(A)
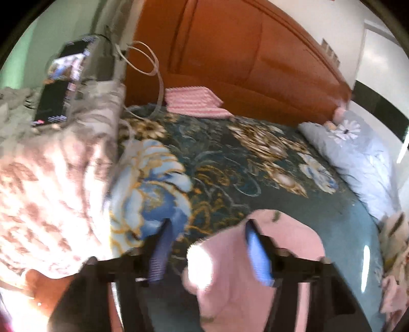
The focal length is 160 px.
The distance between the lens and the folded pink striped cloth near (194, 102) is 44 centimeters.
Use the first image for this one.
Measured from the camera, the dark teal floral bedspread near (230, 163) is 31 centimeters away.
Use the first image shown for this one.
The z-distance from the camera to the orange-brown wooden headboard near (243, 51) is 41 centimeters.
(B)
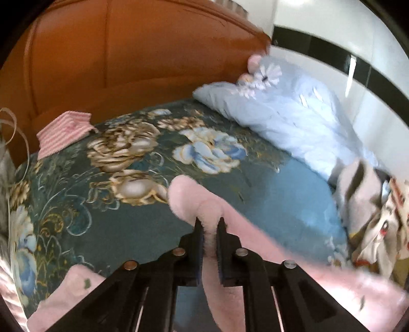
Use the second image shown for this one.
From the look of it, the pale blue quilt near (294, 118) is 54 centimeters from the camera.
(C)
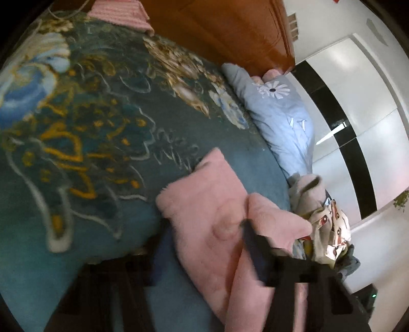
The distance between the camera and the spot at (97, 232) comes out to 8 centimeters.
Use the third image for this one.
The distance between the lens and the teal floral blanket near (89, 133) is 10 centimeters.
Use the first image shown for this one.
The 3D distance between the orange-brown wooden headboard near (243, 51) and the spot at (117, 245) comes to 63 centimeters.
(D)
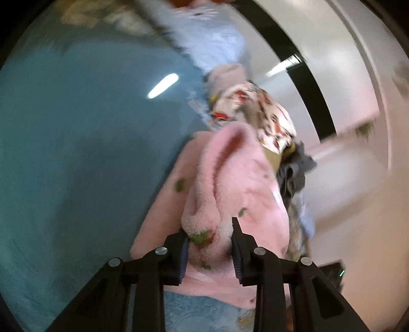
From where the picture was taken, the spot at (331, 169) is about 249 centimeters away.
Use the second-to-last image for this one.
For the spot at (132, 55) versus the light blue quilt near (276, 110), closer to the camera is the spot at (132, 55).
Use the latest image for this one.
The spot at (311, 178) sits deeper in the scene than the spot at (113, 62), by 258 centimeters.
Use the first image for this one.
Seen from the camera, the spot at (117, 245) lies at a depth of 14 centimeters.
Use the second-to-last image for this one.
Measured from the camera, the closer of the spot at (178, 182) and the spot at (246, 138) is the spot at (178, 182).
